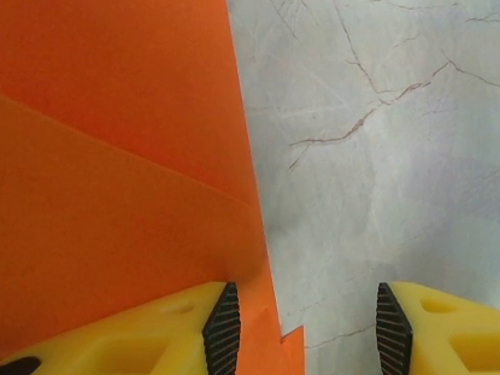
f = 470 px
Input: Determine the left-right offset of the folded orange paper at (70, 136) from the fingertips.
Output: Best guess: 3.7 cm to the left.
